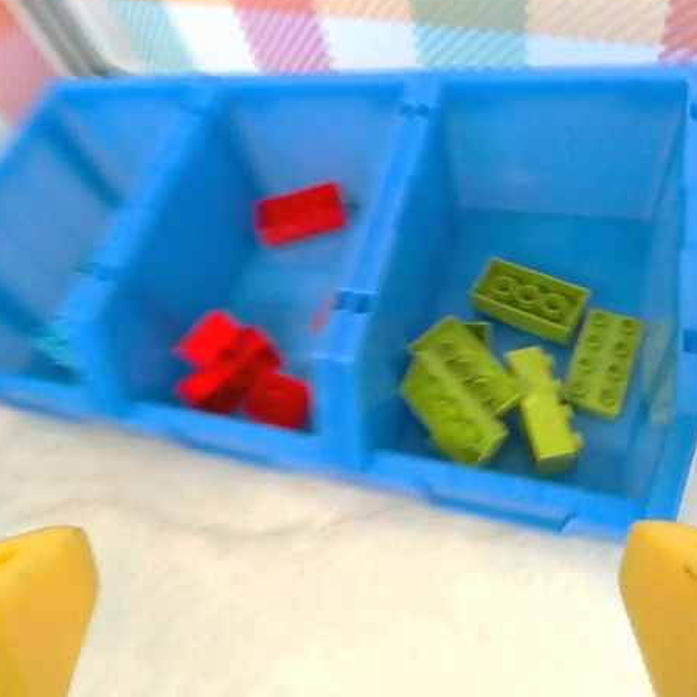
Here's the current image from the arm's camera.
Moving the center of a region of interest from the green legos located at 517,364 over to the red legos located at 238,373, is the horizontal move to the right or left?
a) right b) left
b
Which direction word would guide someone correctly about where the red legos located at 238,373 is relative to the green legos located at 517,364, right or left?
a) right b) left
b
